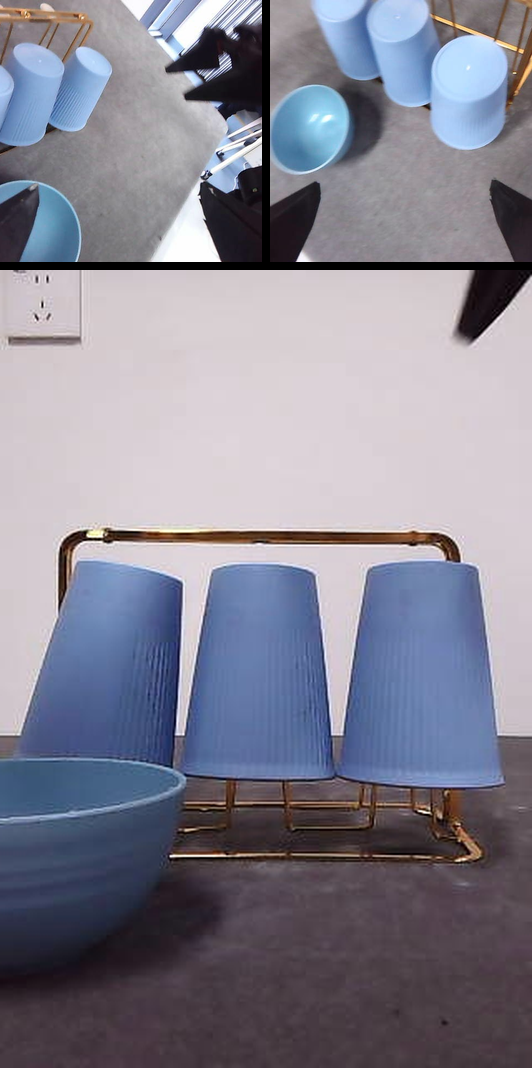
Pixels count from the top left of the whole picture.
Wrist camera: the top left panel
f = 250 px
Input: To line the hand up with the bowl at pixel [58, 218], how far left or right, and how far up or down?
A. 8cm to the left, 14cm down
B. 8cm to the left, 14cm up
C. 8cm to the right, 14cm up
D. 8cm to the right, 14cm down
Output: A. 8cm to the left, 14cm down
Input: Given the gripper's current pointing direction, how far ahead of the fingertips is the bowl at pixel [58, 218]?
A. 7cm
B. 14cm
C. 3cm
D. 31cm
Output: B. 14cm
